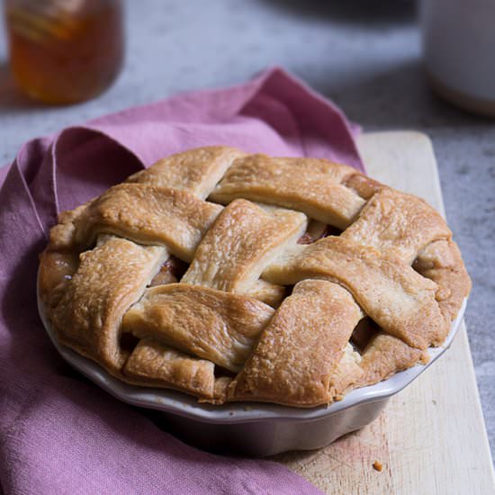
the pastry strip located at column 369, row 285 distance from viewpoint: 61.7 cm
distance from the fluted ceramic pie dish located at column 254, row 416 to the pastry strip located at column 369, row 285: 9.1 cm
